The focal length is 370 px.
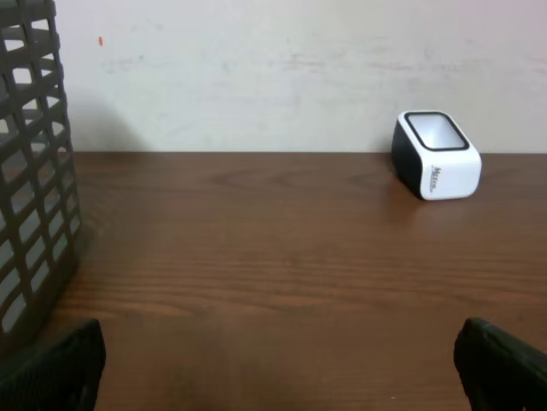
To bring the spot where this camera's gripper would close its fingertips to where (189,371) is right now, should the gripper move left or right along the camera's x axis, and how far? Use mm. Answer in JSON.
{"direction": "left", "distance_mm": 62}

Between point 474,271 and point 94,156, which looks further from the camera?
point 94,156

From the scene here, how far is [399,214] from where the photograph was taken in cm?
46.1

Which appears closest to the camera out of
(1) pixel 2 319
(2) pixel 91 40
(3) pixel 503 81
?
(1) pixel 2 319

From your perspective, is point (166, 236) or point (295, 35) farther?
point (295, 35)

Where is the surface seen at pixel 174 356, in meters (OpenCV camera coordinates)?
(-0.075, 0.115, 0.281)

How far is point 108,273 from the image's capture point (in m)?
0.356

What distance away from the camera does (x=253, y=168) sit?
55.5cm

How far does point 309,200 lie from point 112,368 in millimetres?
296

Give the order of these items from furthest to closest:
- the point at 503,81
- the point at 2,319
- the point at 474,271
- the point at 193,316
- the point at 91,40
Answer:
the point at 503,81 → the point at 91,40 → the point at 474,271 → the point at 193,316 → the point at 2,319

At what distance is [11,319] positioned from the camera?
0.247 meters

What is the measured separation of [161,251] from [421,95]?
454 mm

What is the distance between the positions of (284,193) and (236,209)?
73 mm

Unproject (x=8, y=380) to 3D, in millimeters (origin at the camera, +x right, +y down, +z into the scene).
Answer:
(-46, 31, 65)

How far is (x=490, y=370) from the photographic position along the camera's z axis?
0.261ft

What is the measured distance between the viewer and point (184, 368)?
10.76 inches

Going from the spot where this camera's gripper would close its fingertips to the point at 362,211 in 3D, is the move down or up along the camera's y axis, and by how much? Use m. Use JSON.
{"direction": "up", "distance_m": 0.026}

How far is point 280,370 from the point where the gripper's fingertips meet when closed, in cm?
19.9

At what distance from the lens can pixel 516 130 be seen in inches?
24.29

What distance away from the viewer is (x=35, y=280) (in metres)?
0.275

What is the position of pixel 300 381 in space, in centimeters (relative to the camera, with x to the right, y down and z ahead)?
(1.9, 12.7, 26.6)

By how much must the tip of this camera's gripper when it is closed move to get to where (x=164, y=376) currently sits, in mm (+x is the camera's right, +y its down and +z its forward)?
(-79, 89, 172)

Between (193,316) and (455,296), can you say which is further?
(455,296)

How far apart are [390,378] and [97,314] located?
241 mm

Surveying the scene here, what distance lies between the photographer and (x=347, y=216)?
1.486ft

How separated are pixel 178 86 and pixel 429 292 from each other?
434 mm

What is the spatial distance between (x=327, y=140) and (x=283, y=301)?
34.3 cm
